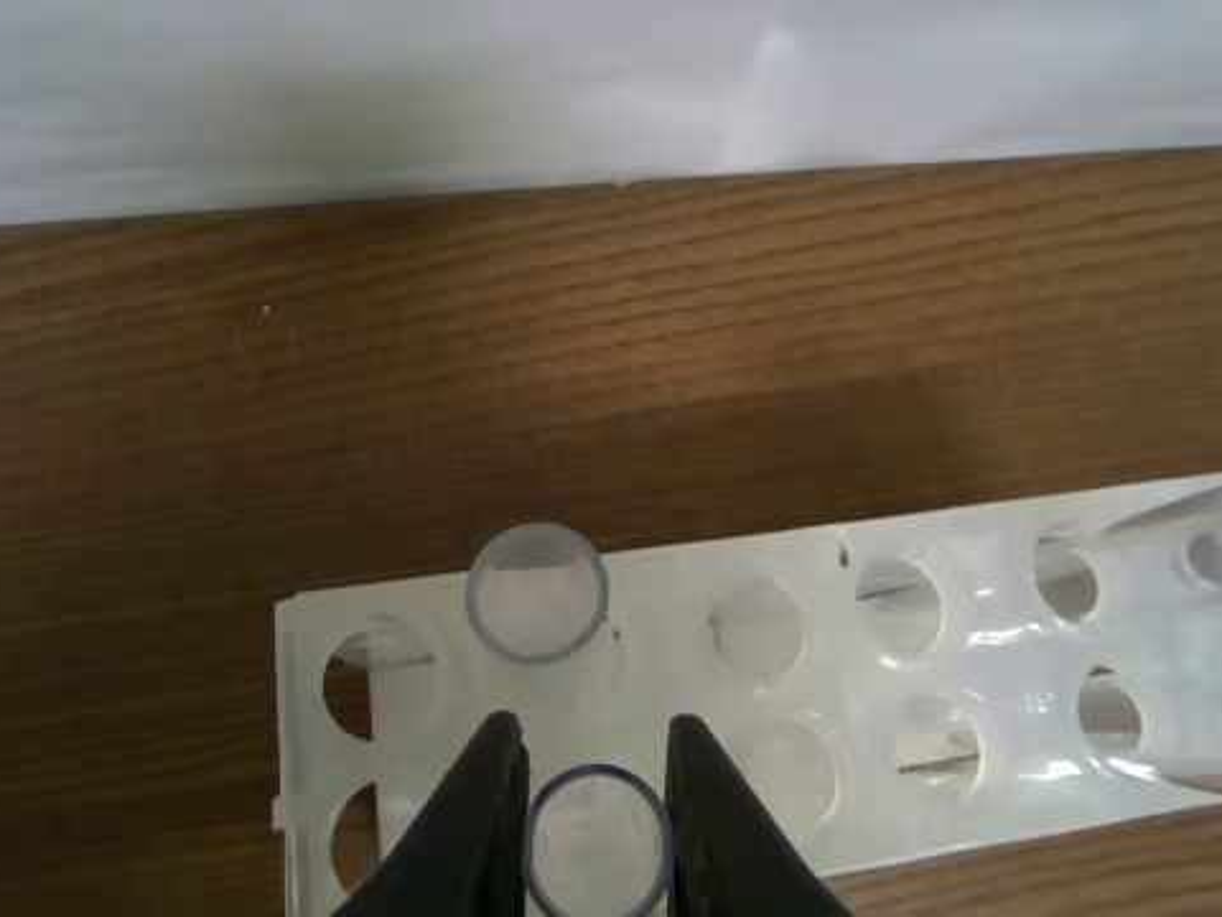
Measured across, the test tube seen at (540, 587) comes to 2 centimeters.
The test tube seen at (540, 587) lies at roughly 13 centimeters from the camera.
